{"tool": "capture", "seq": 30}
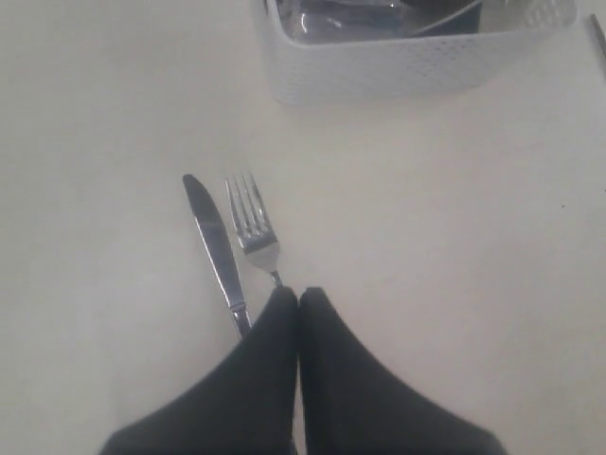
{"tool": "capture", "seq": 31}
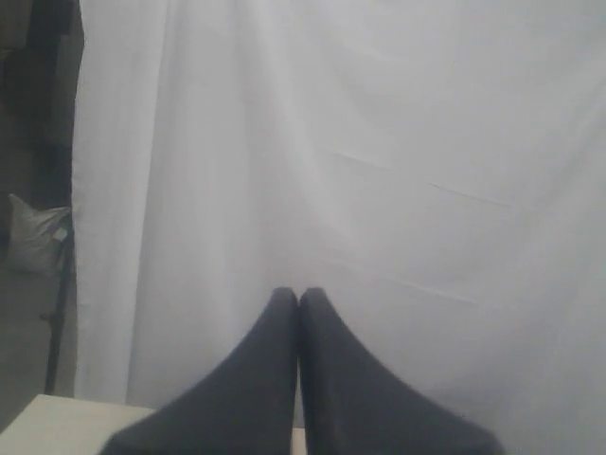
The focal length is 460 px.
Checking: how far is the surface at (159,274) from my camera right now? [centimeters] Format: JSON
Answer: {"answer_cm": 106.6}
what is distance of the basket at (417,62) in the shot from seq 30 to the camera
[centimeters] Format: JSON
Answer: {"answer_cm": 33.3}
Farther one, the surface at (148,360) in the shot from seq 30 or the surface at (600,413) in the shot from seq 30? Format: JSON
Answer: {"answer": "surface at (600,413) in the shot from seq 30"}
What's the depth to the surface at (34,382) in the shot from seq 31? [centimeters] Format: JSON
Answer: {"answer_cm": 225.6}
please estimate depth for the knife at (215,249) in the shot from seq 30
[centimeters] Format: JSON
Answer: {"answer_cm": 32.4}
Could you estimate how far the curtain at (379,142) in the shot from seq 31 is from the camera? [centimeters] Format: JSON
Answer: {"answer_cm": 102.1}
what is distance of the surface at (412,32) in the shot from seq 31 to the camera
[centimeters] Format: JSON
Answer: {"answer_cm": 98.3}
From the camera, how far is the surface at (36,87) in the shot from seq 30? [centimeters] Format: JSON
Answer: {"answer_cm": 33.7}
